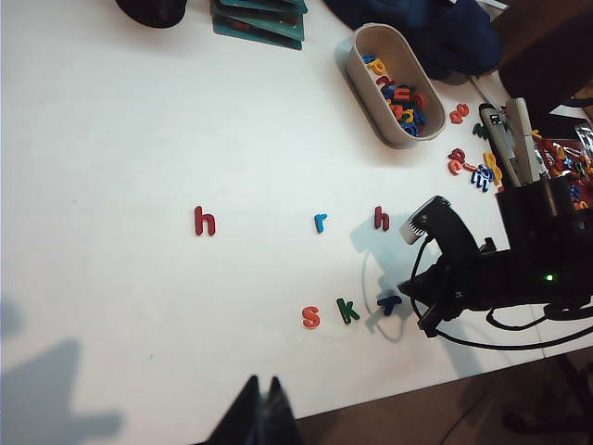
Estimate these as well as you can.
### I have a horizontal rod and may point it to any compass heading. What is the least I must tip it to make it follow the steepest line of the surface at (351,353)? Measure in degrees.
0

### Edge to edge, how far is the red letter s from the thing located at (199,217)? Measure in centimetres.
13.4

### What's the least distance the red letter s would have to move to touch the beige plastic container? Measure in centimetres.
27.3

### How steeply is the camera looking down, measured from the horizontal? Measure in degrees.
58

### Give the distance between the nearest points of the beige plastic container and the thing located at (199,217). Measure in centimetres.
28.8

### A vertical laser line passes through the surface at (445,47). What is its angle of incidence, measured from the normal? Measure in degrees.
81

